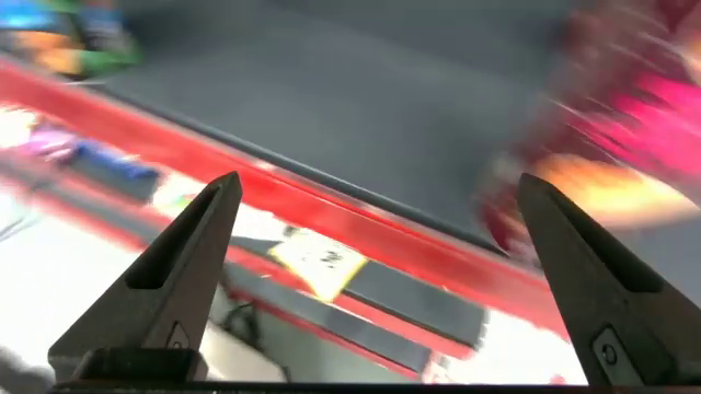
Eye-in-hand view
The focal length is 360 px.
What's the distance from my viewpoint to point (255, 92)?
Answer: It's about 25.1 cm away.
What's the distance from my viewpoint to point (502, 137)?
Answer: It's about 24.2 cm away.
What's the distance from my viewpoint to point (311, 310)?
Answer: It's about 98.2 cm away.
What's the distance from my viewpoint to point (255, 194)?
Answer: It's about 24.1 cm away.
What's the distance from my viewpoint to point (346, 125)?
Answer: It's about 24.0 cm away.
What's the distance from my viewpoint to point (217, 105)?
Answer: It's about 24.5 cm away.
